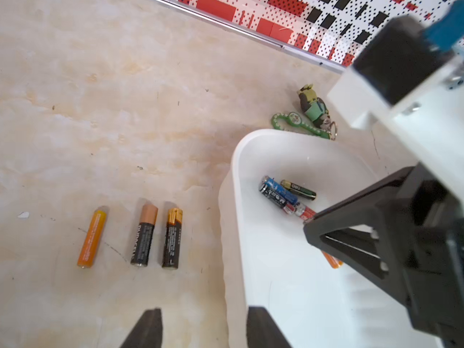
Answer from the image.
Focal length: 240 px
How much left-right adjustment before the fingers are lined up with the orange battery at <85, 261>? Left by 0.090 metres.
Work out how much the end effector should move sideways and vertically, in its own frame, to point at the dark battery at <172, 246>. Left by 0.026 metres, down by 0.050 metres.
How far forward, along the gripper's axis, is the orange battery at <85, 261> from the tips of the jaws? 0.079 metres.
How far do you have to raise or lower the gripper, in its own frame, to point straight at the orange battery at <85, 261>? Down by 0.046 metres.
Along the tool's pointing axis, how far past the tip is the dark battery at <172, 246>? 0.100 metres.
